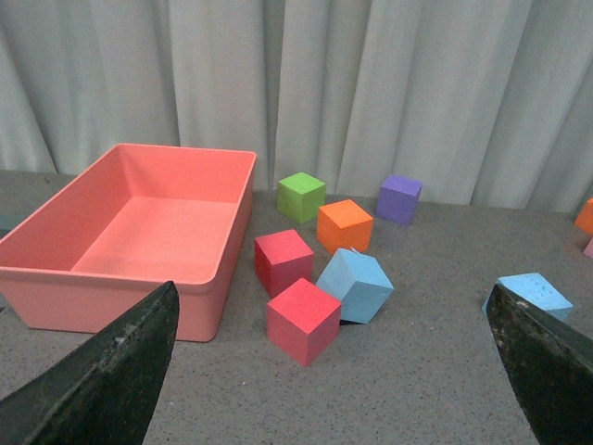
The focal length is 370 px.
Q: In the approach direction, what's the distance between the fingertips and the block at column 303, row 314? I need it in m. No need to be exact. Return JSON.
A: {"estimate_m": 0.21}
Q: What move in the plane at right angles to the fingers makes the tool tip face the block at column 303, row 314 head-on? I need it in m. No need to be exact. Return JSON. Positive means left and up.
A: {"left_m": 0.00, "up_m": -0.21}
